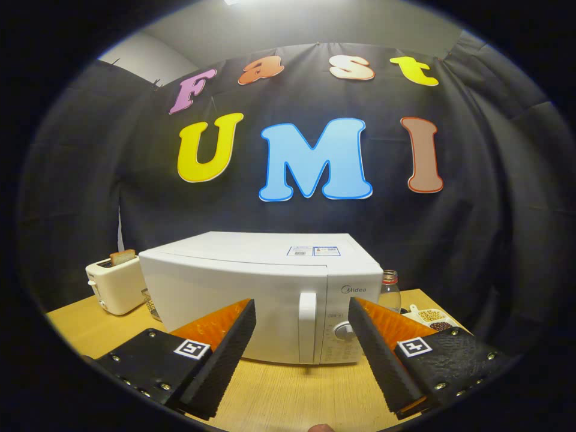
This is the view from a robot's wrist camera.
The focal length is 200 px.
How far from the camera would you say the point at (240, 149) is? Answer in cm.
64.5
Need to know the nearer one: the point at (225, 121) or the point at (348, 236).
point at (348, 236)
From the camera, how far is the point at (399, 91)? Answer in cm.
49.9
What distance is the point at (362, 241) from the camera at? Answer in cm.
54.5
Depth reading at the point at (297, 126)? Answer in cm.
59.8
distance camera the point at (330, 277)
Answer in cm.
20.8
